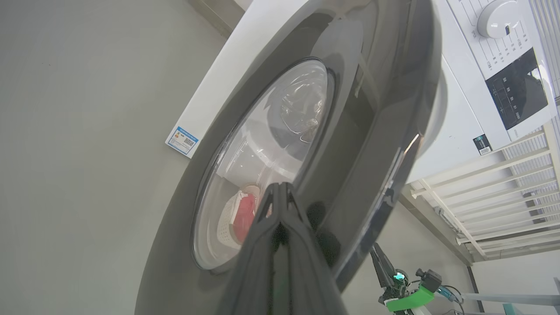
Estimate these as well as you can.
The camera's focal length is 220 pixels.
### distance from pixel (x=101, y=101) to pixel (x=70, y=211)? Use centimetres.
distance from pixel (x=101, y=101) to pixel (x=70, y=211) is roughly 35.2 cm

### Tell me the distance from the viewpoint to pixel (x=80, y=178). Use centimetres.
The distance from the camera to pixel (x=80, y=178) is 55.3 cm.

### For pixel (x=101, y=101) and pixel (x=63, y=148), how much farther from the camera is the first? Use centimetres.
Relative to pixel (x=63, y=148), pixel (x=101, y=101) is further back by 11.7 cm.

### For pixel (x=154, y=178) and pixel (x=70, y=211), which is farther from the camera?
Of pixel (x=154, y=178) and pixel (x=70, y=211), the one sitting further away is pixel (x=154, y=178).

